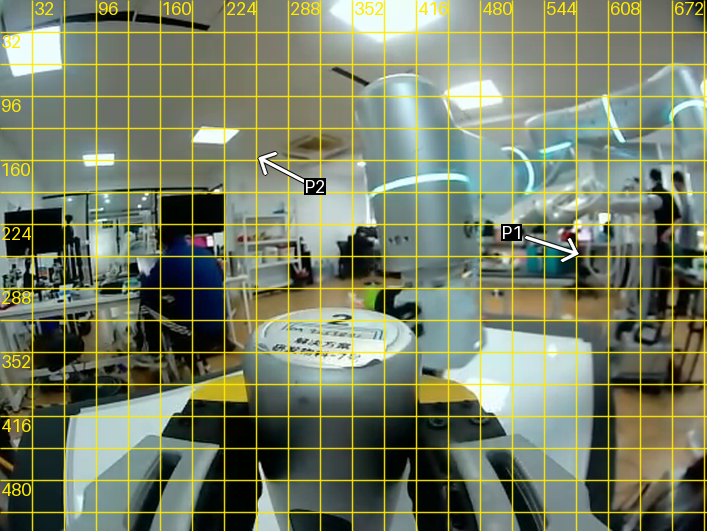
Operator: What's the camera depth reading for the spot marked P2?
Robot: Roughly 4.75 metres.
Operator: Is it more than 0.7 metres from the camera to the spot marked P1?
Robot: Yes.
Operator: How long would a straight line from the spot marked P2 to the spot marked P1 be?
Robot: Roughly 5.03 metres.
